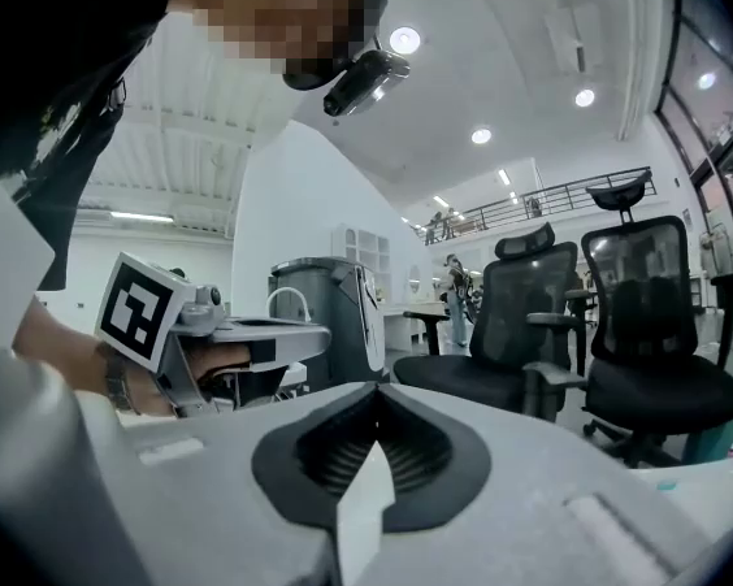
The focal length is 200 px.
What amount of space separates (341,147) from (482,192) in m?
5.470

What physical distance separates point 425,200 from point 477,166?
262.4cm

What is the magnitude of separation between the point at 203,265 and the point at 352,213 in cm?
353.2

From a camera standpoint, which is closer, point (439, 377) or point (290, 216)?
point (439, 377)

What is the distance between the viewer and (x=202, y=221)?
3.433 meters

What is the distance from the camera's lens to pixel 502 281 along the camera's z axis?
36.79 inches

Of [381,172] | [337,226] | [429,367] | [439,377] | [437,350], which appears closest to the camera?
[439,377]

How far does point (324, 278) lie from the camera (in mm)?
1198

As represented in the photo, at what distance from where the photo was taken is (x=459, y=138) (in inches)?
180.82

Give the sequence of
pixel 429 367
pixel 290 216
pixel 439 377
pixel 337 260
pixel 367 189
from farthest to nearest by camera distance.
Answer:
pixel 367 189, pixel 290 216, pixel 337 260, pixel 429 367, pixel 439 377

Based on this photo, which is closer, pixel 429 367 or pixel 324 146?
pixel 429 367

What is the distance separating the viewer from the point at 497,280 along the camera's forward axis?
966mm

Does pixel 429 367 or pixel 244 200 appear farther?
pixel 244 200

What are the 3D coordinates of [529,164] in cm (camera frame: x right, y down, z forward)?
(526.0, -414.7, 446.5)

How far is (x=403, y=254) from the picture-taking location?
3880 millimetres

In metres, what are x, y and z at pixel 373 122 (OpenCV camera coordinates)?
(0.163, -4.659, 4.334)

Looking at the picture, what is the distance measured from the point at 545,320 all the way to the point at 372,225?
3.302 m

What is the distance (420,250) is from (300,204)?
2.905m

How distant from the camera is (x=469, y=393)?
0.468 meters

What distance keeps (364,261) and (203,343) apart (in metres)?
2.909

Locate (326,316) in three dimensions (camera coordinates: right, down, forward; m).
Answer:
(-0.242, 0.143, 1.185)

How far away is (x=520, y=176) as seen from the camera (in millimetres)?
5055

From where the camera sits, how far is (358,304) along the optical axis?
133.1 centimetres
